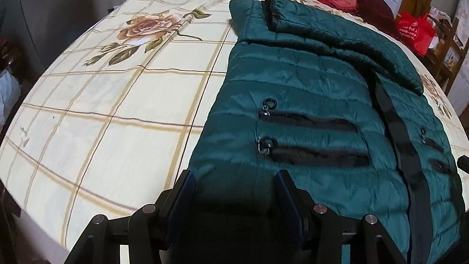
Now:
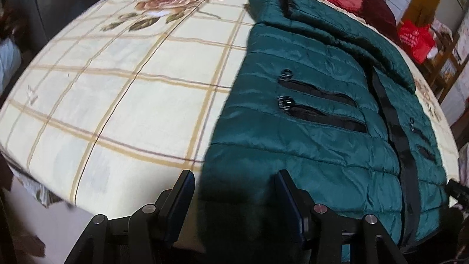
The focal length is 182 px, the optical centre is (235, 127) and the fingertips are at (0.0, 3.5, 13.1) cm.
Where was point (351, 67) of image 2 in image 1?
[350, 80]
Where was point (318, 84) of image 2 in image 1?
[309, 110]
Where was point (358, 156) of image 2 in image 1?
[357, 202]
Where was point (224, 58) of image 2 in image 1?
[202, 90]
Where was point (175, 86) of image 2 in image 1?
[148, 130]
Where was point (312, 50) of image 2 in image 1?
[302, 66]
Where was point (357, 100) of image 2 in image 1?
[358, 122]
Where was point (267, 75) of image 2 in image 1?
[244, 111]
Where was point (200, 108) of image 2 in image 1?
[172, 155]
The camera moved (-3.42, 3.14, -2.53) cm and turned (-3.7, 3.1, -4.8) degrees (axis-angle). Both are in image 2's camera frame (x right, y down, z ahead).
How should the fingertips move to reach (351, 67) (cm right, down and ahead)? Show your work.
Same point in image 1: (350, 80)
Lens distortion: too large to triangulate
Estimated depth ≈ 24.9 cm
Right of the camera ≈ 19.6 cm
Down from the camera ≈ -10.0 cm
Offset = (right, down, depth) - fingertips = (19.6, -10.0, 24.9) - (0.0, 3.5, 13.1) = (19.6, -13.5, 11.8) cm
Between the fingers? no
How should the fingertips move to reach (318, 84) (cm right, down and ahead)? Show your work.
Same point in image 1: (309, 110)
Lens distortion: too large to triangulate
Estimated depth ≈ 20.5 cm
Right of the camera ≈ 10.3 cm
Down from the camera ≈ -5.3 cm
Offset = (right, down, depth) - fingertips = (10.3, -5.3, 20.5) - (0.0, 3.5, 13.1) = (10.3, -8.8, 7.4) cm
Between the fingers? no
